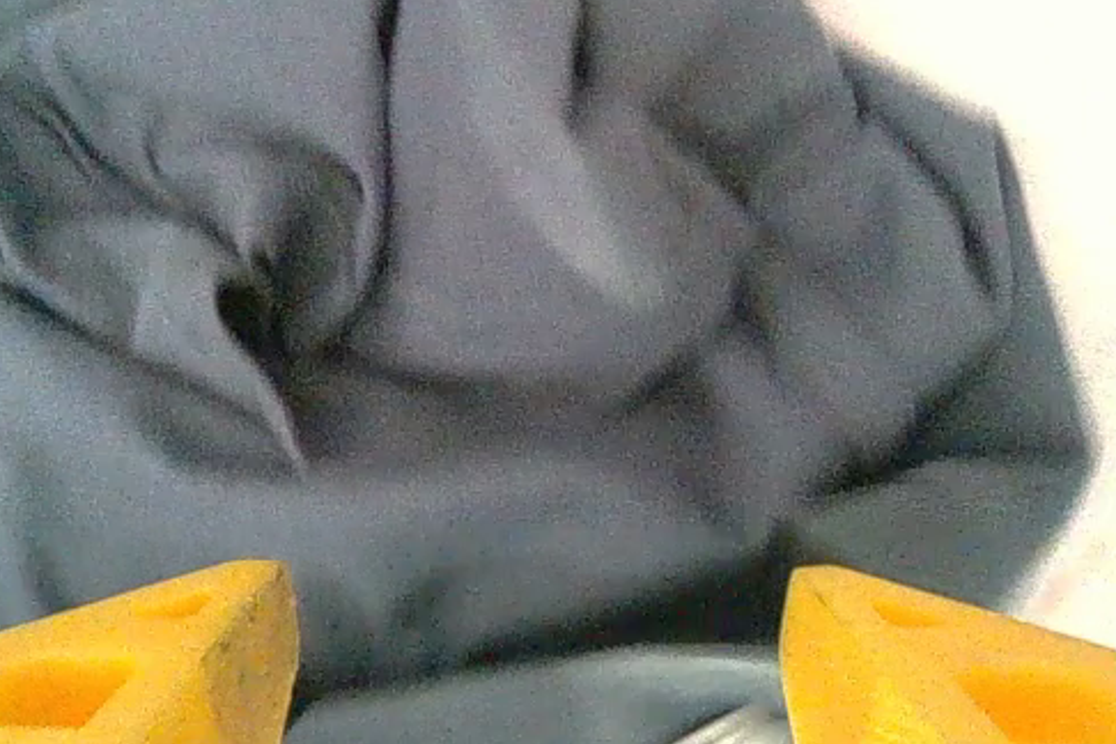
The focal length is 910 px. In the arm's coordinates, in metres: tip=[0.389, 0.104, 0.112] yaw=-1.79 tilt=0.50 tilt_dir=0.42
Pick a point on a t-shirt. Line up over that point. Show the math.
T-shirt: pixel (483, 311)
Spot straight below the gripper: (671, 433)
Error right in the image ≈ -0.039 m
Error up in the image ≈ 0.022 m
Image right, in the arm's axes = (cos(yaw), sin(yaw)) = (cos(-1.79), sin(-1.79)) = (-0.217, -0.976)
Image up, in the arm's axes = (-sin(yaw), cos(yaw)) = (0.976, -0.217)
Move = error right · image right + error up · image up = -0.039 · (-0.217, -0.976) + 0.022 · (0.976, -0.217) = (0.030, 0.033) m
New position = tip + move = (0.389, 0.104) + (0.030, 0.033) = (0.419, 0.137) m
Length of the move = √(0.030² + 0.033²) = 0.045 m
Lined up to begin with (within 0.02 m)? 0.045 ≥ 0.02, so no
